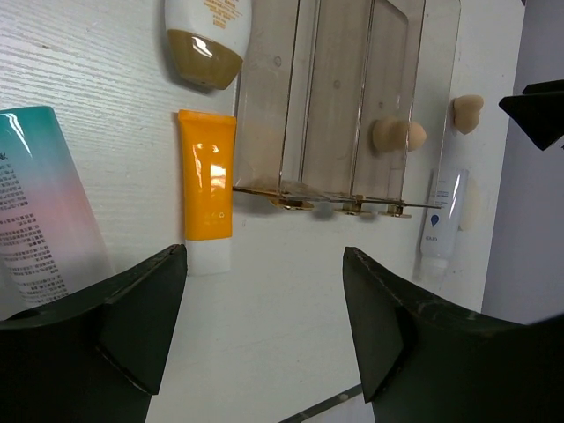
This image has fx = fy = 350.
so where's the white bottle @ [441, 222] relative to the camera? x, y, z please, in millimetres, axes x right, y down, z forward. [230, 10, 476]
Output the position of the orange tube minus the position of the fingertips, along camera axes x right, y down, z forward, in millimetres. [-42, -73, 94]
